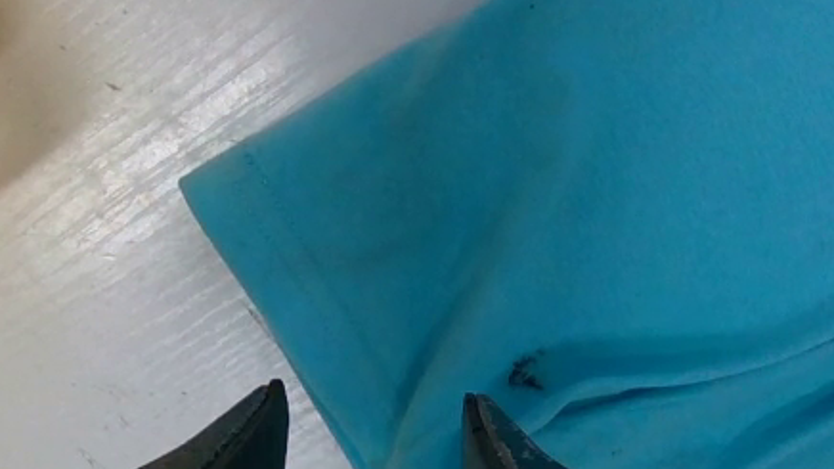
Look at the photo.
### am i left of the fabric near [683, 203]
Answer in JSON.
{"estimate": true}

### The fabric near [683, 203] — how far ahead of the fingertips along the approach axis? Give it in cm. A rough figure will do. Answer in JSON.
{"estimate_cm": 7}

